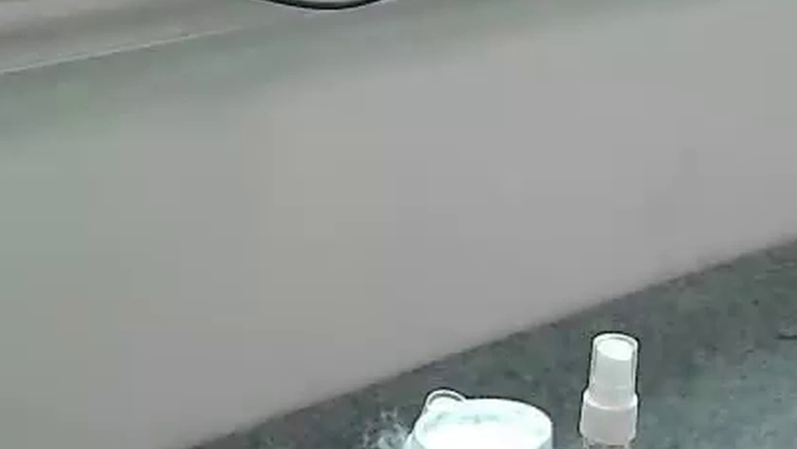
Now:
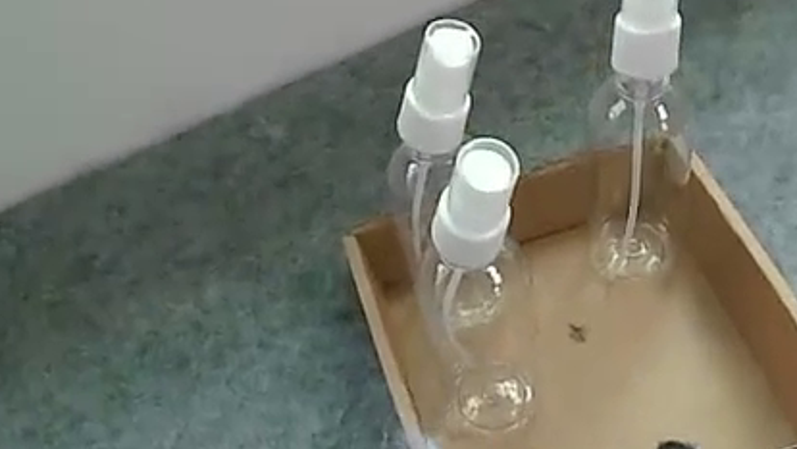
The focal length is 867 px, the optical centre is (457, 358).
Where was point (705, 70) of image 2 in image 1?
[665, 424]
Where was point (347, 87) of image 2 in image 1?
[349, 416]
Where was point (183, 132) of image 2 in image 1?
[198, 446]
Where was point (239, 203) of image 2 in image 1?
out of view
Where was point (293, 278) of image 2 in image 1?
out of view
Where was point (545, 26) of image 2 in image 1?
[526, 376]
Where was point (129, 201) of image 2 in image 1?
out of view
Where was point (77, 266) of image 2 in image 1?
out of view
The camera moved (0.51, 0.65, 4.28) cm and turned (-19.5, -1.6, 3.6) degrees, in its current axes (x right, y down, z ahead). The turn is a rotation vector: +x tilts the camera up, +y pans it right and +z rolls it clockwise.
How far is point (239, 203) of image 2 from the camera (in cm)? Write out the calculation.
Same point in image 1: out of view, so can't triangulate
Depth ≈ 43.7 cm
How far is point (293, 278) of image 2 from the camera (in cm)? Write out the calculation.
Same point in image 1: out of view, so can't triangulate
Depth ≈ 40.8 cm
